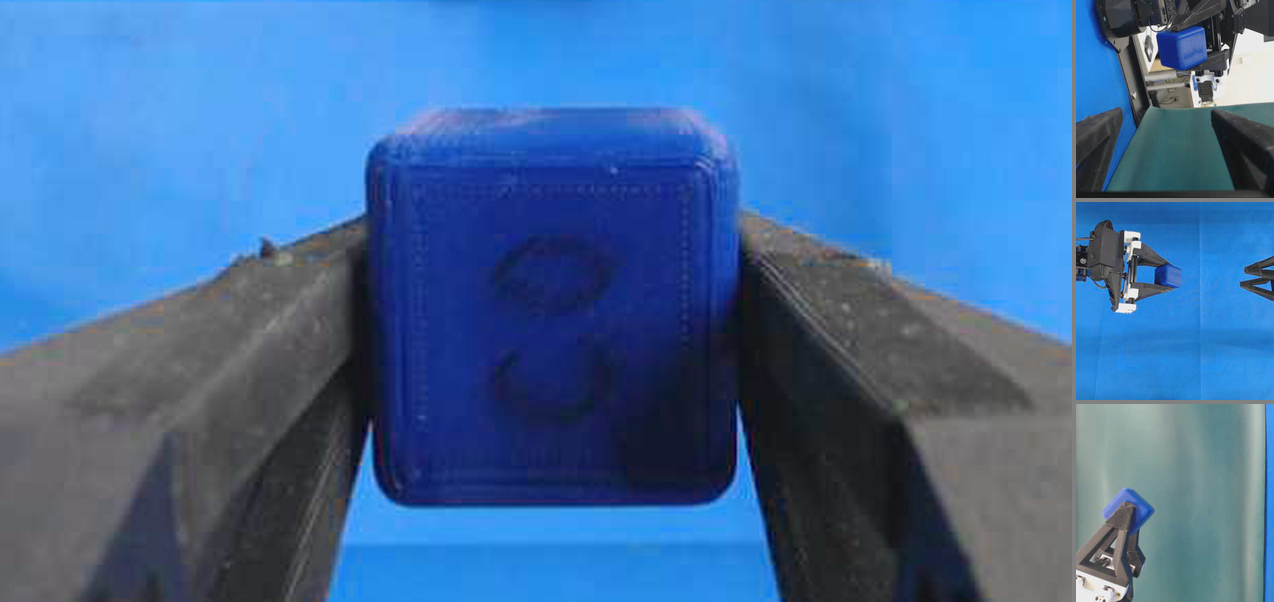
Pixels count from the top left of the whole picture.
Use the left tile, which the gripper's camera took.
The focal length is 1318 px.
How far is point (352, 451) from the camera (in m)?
0.14
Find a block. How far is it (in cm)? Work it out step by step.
Pixel: (551, 307)
Edge pixels: (369, 308), (734, 306)
Size in pixels = sqrt((734 - 369)^2 + (308 - 306)^2) = 365 px
Real size: about 3.6 cm
Distance from the camera = focal length * real size / size in pixels = 1318 * 3.6 / 365 = 13.0 cm
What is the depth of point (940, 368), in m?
0.10
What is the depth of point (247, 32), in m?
0.57
